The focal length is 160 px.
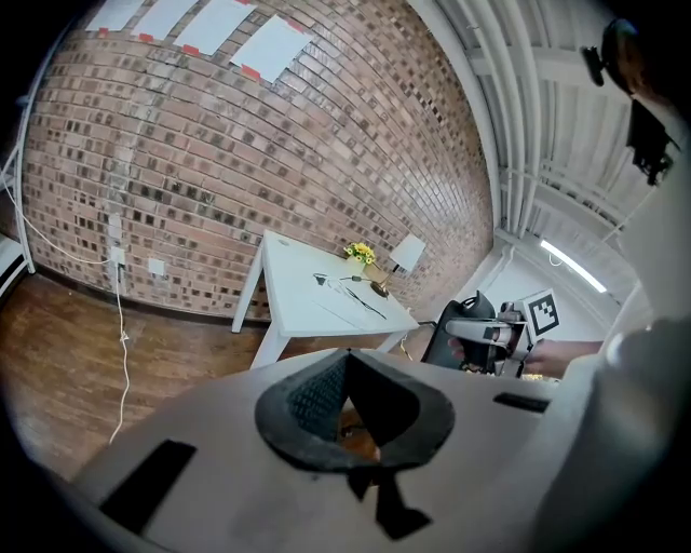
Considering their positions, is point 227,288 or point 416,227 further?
point 416,227

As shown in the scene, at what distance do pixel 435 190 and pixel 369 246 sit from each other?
2.409 feet

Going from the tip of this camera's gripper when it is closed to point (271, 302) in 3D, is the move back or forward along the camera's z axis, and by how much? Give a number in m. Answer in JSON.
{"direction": "forward", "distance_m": 0.333}

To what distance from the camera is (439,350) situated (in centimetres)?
75.0

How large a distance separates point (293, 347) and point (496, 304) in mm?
3863

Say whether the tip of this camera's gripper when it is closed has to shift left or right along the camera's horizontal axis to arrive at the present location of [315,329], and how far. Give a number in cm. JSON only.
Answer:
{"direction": "left", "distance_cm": 8.7}

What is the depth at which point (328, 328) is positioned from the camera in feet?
1.444

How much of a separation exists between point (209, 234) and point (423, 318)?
347.2cm

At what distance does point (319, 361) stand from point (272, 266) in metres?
0.510

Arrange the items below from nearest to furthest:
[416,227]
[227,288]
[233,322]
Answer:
[227,288], [233,322], [416,227]

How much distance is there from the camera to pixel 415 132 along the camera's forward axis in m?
0.784

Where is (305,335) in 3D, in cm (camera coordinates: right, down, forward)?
(-10.6, 16.7, 39.7)

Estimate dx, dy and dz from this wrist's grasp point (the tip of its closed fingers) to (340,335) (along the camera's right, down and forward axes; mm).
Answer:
(-25, 148, 375)

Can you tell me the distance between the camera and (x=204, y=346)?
29.60 inches

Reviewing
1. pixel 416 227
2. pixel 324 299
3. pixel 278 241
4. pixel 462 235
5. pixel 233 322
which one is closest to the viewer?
pixel 324 299

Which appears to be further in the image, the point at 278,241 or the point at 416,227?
the point at 416,227

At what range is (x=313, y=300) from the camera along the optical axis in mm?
511

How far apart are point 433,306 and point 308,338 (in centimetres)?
257.7

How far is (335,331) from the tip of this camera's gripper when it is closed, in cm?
36.8

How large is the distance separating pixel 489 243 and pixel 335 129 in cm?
372.4

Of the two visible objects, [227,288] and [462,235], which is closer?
[227,288]

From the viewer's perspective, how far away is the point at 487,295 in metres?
2.842

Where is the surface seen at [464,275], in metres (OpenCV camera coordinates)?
(2.446, 0.109, 2.923)

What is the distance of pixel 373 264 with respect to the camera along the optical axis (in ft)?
3.569

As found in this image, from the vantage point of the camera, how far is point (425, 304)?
2.569 metres

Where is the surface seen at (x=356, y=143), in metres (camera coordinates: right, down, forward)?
(0.055, -0.652, 0.706)

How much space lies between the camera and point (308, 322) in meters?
0.415
